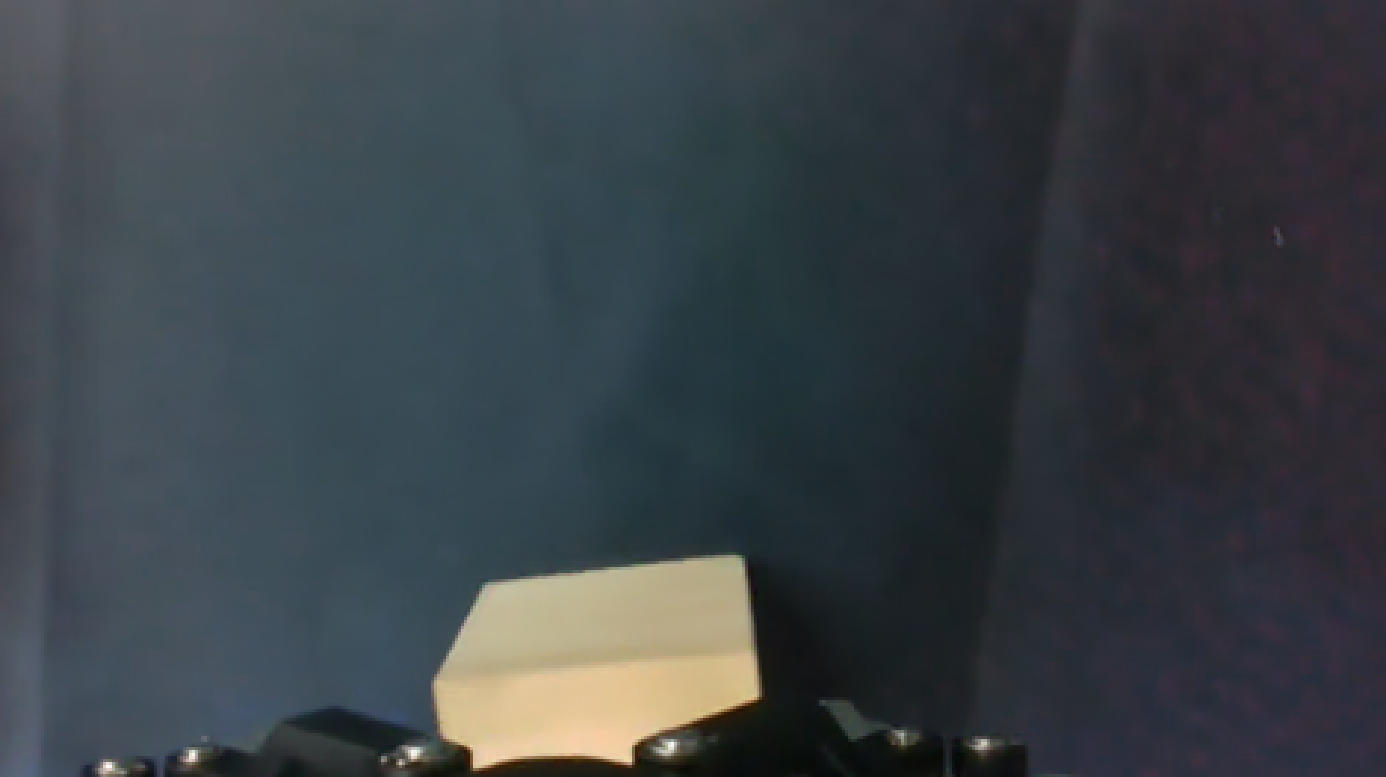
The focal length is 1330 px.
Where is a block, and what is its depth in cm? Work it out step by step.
Location: (604, 654)
Edge pixels: (437, 685), (754, 649)
Size in the image = √((754 - 437)² + (685 - 649)²) = 319 px
Actual size ≈ 6.1 cm
Distance from the camera = focal length · actual size / size in the image = 1330 · 6.1 / 319 = 25.4 cm
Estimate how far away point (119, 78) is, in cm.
30.1
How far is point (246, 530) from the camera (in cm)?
31.4
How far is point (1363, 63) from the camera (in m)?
0.277
